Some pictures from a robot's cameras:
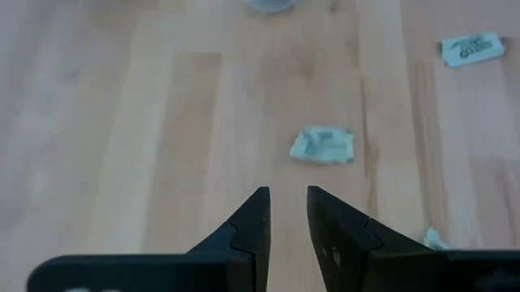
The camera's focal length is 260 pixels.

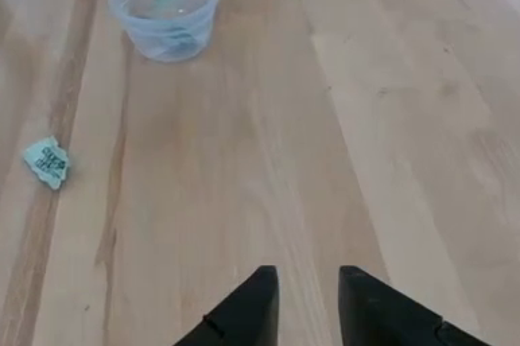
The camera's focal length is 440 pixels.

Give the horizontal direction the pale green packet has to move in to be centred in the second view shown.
Right.

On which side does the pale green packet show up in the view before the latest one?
Right.

